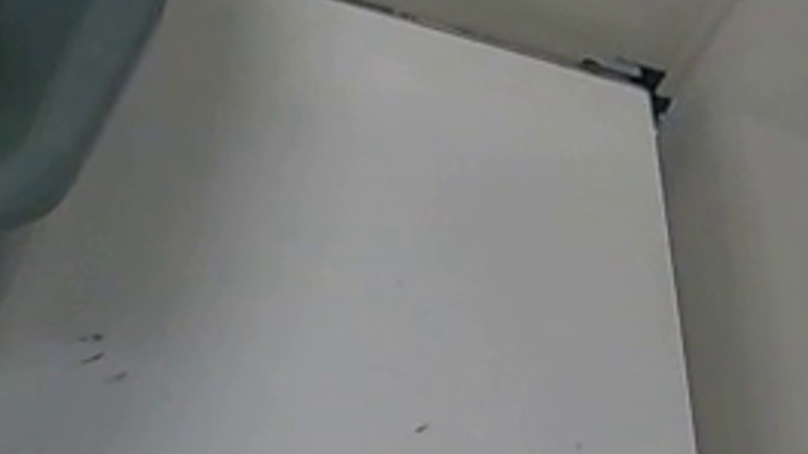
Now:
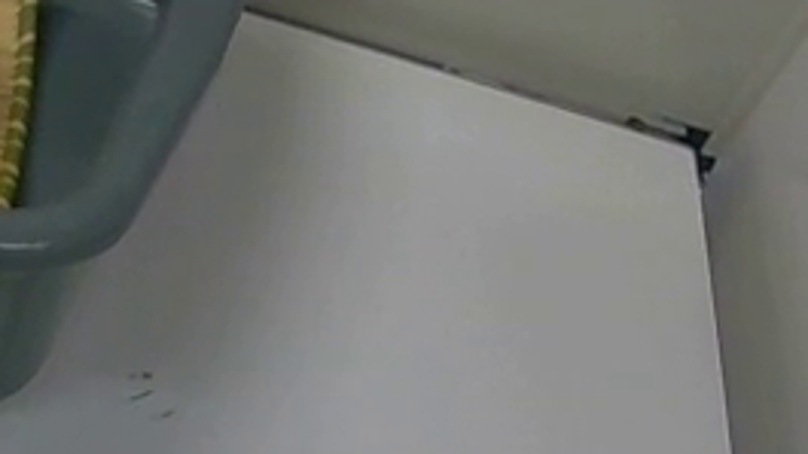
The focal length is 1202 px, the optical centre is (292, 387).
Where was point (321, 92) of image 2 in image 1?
[267, 40]
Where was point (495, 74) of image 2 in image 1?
[446, 19]
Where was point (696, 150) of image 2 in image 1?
[651, 91]
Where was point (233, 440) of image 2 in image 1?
[187, 401]
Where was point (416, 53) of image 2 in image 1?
out of view
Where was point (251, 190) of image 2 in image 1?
[200, 144]
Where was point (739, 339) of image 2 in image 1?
[696, 283]
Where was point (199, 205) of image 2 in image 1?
[147, 161]
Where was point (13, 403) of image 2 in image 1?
out of view
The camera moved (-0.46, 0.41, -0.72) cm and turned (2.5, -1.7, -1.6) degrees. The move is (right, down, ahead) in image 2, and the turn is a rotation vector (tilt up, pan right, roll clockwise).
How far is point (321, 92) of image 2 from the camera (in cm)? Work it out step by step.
Match in image 1: (267, 40)
Lens distortion: small
With the camera's turn undone = (267, 40) rotated by (-2.5, 1.7, 1.6) degrees = (312, 96)
Shift in x = 312 − 321 = -9 px, too small to triangulate
Depth ≈ 68.1 cm
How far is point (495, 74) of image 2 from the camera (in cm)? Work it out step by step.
Match in image 1: (446, 19)
Lens distortion: small
With the camera's turn undone = (446, 19) rotated by (-2.5, 1.7, 1.6) degrees = (490, 79)
Shift in x = 490 − 495 = -5 px, too small to triangulate
Depth ≈ 75.3 cm
